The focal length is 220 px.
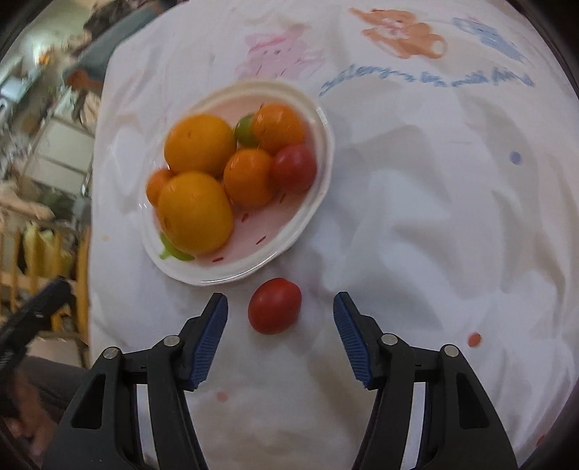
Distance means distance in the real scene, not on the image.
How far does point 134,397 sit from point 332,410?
0.114 meters

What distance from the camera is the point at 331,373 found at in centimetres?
11.9

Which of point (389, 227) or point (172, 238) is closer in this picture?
point (389, 227)

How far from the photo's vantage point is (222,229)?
0.151 metres

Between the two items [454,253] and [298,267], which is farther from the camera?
[298,267]

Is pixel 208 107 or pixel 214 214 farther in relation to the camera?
pixel 208 107

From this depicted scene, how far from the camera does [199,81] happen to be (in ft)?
0.759

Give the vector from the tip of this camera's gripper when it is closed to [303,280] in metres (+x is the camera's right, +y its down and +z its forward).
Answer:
(0.014, -0.011, 0.015)

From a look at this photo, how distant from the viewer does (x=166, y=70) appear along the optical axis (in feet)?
0.906

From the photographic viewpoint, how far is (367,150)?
0.137 metres

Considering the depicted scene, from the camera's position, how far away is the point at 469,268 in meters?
0.100

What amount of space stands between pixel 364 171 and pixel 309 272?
78mm

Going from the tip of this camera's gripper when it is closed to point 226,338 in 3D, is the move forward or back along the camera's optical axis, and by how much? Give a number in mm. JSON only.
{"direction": "forward", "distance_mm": 27}

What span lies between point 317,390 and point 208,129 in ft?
0.676

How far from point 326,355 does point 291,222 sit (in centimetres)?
8.9

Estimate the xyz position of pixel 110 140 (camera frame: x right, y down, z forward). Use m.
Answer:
(-0.298, -0.175, 0.276)

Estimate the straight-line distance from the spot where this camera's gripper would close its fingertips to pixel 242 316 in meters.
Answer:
0.044

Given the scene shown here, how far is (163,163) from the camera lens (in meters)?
0.209

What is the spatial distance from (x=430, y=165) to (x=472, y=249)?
0.197 ft

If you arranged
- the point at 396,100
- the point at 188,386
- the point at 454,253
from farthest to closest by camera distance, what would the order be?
the point at 396,100 > the point at 454,253 > the point at 188,386

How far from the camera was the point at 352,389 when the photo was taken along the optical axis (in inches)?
4.26

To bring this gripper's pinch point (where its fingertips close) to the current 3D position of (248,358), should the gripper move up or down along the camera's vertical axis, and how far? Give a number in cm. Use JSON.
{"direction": "down", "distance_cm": 5.0}

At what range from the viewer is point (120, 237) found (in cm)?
21.1

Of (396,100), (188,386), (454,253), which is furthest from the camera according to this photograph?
(396,100)

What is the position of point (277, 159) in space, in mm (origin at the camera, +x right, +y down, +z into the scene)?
(-2, -53, 139)

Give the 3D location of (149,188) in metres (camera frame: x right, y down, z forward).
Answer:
(-0.118, -0.047, 0.173)

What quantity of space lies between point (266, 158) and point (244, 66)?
176 millimetres
